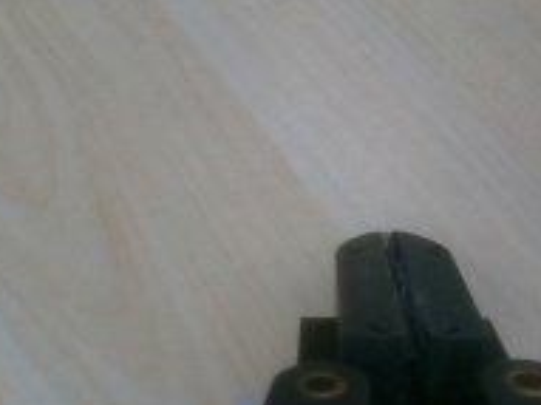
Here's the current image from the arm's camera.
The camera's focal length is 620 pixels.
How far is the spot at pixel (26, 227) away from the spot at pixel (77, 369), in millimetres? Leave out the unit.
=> 34
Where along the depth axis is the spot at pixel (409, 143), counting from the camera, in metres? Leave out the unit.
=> 0.132
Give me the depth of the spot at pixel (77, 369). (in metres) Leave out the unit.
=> 0.126
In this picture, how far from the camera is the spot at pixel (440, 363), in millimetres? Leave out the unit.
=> 73
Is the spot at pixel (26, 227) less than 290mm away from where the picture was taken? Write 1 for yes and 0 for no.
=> 1
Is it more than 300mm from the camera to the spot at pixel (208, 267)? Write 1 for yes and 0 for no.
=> 0
